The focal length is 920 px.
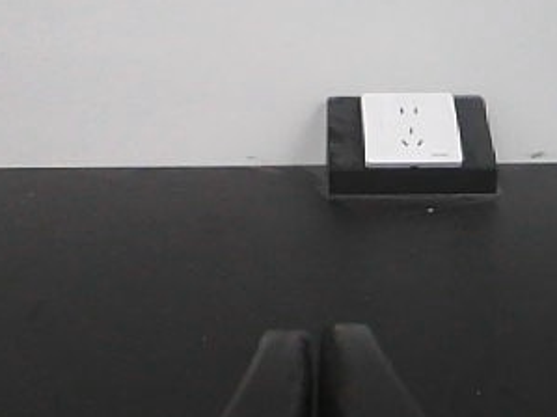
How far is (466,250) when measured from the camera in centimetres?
68.6

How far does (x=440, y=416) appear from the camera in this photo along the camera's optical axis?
48.6 cm

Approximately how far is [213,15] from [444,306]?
377 millimetres

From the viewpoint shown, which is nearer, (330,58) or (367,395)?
(367,395)

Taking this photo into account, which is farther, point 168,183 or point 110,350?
point 168,183

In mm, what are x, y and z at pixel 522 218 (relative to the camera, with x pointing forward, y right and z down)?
(745, 199, 8)

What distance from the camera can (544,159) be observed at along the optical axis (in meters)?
0.88

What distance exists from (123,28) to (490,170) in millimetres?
356

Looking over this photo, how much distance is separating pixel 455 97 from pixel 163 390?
0.45 meters

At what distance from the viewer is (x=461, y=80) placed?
33.69 inches

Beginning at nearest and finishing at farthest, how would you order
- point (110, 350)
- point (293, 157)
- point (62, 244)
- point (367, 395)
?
point (367, 395) < point (110, 350) < point (62, 244) < point (293, 157)

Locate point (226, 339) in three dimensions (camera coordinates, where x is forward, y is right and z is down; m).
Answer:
(0.569, -0.032, 0.080)

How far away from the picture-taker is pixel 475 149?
80.6cm

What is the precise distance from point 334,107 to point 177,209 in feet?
0.59

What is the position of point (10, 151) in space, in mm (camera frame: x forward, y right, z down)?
(891, -256, -55)

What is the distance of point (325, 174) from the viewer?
857mm

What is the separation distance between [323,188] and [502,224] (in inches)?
6.55

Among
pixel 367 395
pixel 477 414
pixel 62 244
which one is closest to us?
pixel 367 395

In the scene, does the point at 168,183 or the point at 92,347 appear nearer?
the point at 92,347

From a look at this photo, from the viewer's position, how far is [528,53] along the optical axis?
2.771ft

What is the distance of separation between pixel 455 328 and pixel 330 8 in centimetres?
37.1

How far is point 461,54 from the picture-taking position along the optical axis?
846mm

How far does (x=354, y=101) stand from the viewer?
0.84 metres
